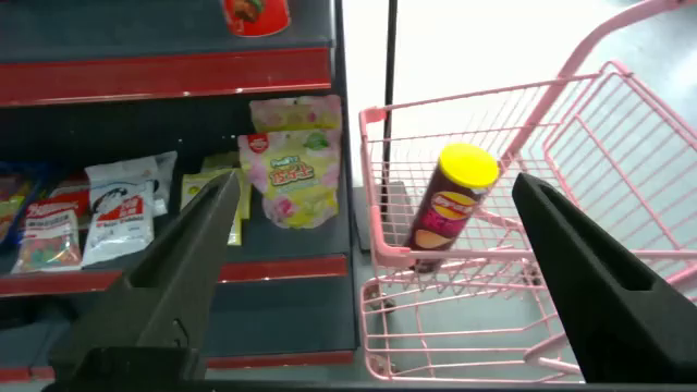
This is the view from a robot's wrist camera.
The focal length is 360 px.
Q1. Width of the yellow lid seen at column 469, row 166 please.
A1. About 6.5 centimeters across.

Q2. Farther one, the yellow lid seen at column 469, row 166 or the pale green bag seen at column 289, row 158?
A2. Looks like the pale green bag.

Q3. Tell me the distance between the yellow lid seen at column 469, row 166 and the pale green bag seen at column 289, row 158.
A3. That's roughly 33.0 centimeters.

